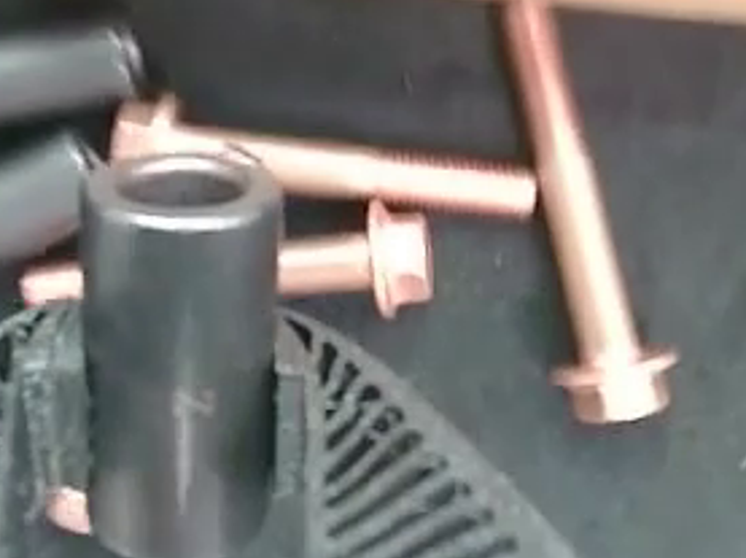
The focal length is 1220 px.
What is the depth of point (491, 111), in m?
0.233
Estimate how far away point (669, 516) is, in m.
0.223
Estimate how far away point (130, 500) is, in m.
0.121
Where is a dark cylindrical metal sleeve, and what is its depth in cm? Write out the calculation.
Pixel: (179, 230)
Edge pixels: (87, 358), (273, 358)
Size in the image = 273 - 87 = 186 px
True size: about 1.8 cm
Depth = focal length * true size / size in the image = 1220 * 1.8 / 186 = 11.8 cm
